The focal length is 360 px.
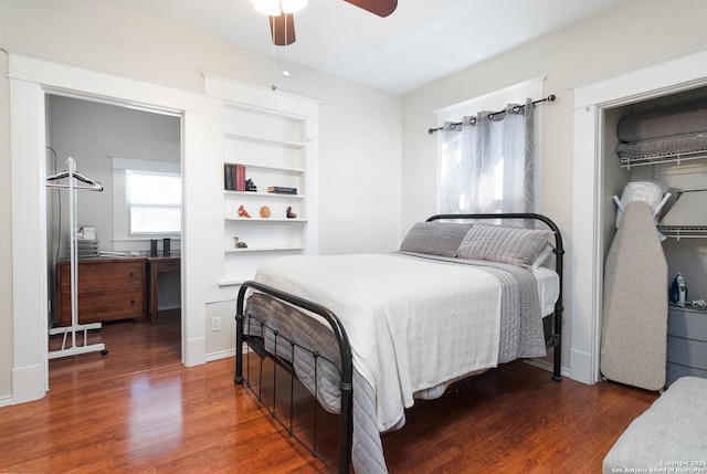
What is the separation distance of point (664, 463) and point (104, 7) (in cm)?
383

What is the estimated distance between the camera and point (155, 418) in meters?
2.13

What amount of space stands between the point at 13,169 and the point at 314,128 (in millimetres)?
2280

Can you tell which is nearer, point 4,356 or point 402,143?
point 4,356

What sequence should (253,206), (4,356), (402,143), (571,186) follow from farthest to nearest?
(402,143) > (253,206) > (571,186) > (4,356)

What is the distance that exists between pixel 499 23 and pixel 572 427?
278 cm

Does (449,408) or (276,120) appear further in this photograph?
(276,120)

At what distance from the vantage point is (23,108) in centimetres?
229

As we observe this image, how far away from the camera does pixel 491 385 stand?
2654mm

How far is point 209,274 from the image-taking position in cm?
304

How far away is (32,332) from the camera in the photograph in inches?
92.5

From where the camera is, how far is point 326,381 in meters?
1.65

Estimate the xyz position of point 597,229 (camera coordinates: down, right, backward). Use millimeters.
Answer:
(-57, 1780, -2643)

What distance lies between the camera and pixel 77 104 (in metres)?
4.15

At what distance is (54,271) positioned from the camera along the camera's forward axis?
3.89 meters

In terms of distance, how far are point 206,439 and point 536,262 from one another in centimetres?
237

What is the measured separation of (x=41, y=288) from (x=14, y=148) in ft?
2.98

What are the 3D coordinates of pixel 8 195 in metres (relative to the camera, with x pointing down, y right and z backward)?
(-0.26, -2.16, -2.26)

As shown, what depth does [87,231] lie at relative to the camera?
13.6 ft

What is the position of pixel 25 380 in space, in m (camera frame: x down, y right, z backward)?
(0.92, -2.10, -2.32)

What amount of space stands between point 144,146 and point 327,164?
2.53 m

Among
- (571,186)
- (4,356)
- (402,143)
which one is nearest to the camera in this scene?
(4,356)

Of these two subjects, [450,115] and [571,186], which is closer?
[571,186]
